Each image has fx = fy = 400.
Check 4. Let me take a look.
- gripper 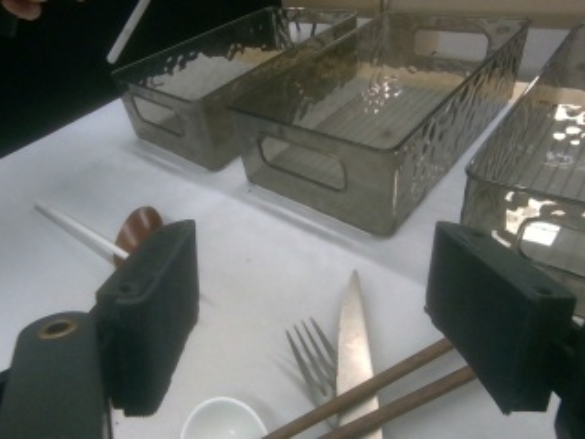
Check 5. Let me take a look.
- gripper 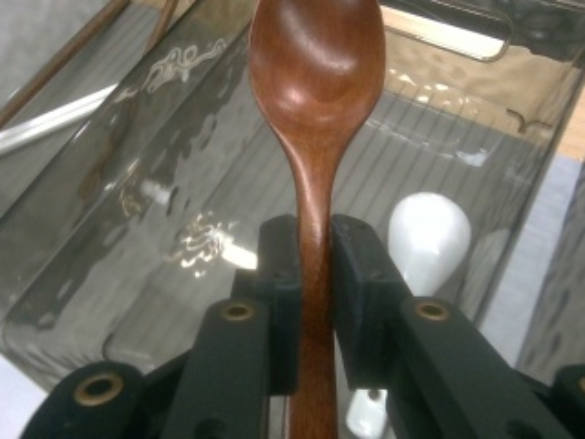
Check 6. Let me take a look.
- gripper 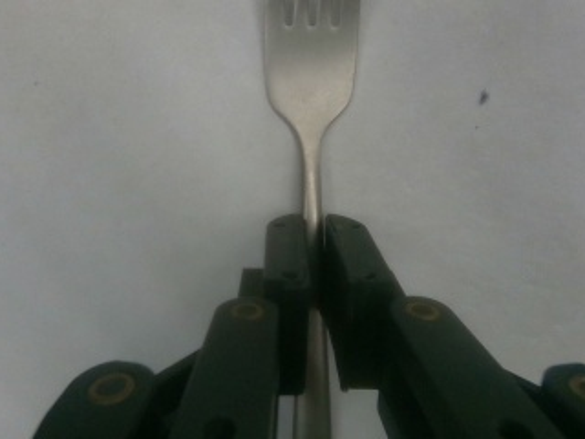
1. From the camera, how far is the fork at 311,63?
~89 mm.
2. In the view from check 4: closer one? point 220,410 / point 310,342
Point 220,410.
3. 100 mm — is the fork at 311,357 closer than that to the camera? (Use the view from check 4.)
No.
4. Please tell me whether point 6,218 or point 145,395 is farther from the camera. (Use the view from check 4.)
Point 6,218.
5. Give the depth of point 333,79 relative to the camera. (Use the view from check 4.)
~425 mm.
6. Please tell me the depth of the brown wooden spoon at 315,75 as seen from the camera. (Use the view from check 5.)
~85 mm.
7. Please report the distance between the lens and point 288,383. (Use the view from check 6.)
~71 mm.
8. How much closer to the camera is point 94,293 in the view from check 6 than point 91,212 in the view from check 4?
261 mm.
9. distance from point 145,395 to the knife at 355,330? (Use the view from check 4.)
~174 mm.
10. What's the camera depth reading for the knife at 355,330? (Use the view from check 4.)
~227 mm.
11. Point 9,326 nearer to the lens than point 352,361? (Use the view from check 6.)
No.
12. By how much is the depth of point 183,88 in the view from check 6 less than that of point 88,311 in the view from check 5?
89 mm.
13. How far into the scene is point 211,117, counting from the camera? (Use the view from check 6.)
~105 mm.
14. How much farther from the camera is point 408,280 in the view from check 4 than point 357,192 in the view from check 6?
154 mm.
